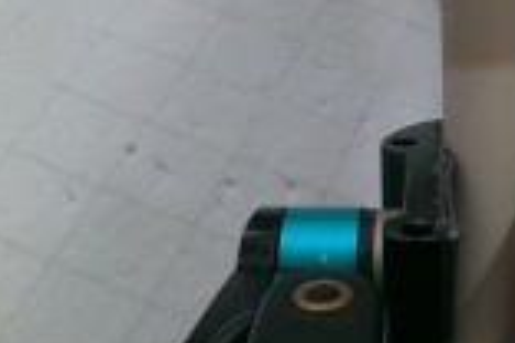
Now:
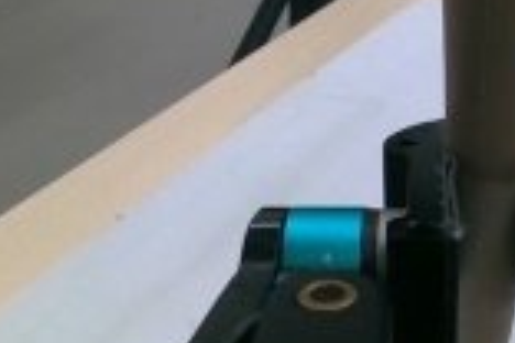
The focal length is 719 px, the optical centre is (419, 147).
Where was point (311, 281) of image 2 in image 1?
on the gripper
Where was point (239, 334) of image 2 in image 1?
on the gripper
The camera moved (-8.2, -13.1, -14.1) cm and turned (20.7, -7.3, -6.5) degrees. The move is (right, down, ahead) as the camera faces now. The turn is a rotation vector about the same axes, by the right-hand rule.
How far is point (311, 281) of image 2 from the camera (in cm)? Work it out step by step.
In image 1: it moves with the camera, so can't triangulate
Depth by eye ≈ 7.1 cm
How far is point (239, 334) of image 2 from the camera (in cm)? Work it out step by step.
In image 1: it moves with the camera, so can't triangulate
Depth by eye ≈ 7.0 cm
